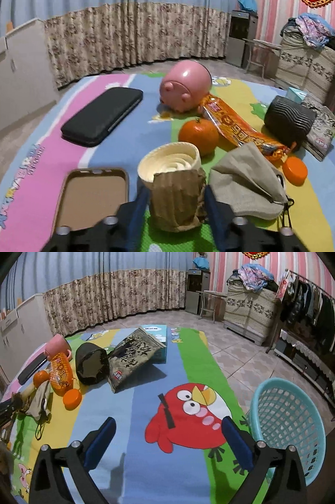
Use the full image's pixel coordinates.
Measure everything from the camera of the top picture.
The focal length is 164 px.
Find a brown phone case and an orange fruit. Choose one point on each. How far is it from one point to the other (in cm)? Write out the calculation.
Brown phone case: pixel (93, 193), depth ≈ 14.5 cm
Orange fruit: pixel (198, 136), depth ≈ 17.3 cm
Offset across the image ≈ 12.2 cm
Depth offset = 17.3 − 14.5 = 2.8 cm
Distance = √(offset across the image² + depth offset²) = √(12.2² + 2.8²) = 12.5 cm
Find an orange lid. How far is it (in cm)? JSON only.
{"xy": [295, 170], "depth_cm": 16.5}
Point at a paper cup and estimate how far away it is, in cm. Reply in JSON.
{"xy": [169, 163], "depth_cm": 15.7}
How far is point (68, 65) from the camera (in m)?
1.49
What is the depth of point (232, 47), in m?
2.26
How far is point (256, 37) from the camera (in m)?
2.02
